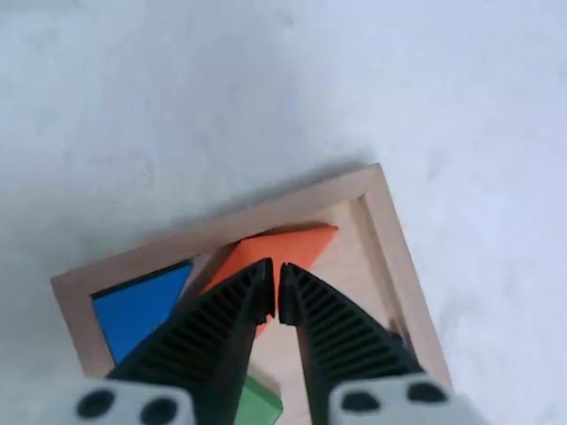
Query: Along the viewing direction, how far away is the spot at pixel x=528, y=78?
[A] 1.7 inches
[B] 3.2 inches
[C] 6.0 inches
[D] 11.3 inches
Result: [C]
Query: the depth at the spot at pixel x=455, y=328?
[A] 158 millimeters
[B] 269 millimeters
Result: [A]
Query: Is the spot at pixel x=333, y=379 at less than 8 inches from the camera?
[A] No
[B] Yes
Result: [B]
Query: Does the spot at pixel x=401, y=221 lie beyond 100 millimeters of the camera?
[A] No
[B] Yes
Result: [B]
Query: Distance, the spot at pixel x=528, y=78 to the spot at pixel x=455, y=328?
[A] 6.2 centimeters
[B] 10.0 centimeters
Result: [B]
